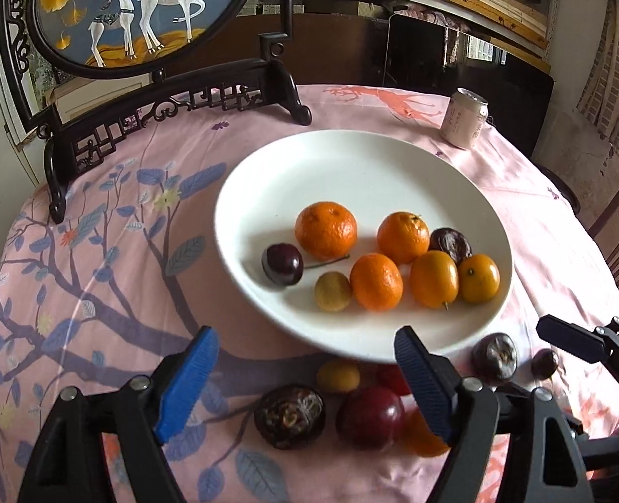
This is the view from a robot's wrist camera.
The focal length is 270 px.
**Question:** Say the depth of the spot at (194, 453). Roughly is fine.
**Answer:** 5 inches

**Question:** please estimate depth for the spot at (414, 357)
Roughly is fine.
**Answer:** 4 inches

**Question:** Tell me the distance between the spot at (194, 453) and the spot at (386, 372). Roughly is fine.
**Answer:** 5 inches

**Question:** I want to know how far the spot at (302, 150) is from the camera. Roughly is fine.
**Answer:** 11 inches

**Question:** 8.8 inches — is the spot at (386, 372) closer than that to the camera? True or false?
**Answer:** true

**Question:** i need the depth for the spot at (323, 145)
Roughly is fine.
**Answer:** 11 inches

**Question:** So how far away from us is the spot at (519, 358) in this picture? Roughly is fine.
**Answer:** 7 inches

